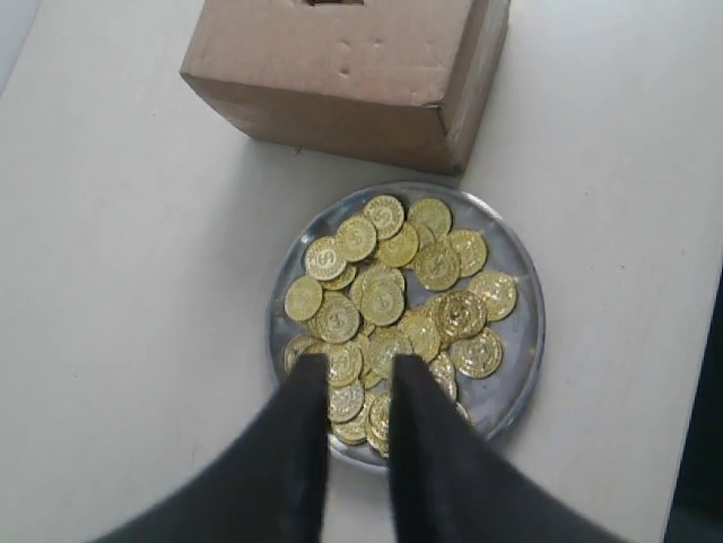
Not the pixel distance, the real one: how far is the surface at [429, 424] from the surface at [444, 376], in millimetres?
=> 301 millimetres
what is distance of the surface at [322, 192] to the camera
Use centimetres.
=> 45.0 centimetres
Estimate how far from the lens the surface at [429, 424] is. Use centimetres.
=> 8.7 centimetres
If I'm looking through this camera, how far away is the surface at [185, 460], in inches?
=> 16.9 inches
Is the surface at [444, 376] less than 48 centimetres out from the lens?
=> Yes
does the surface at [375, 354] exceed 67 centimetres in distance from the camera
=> No
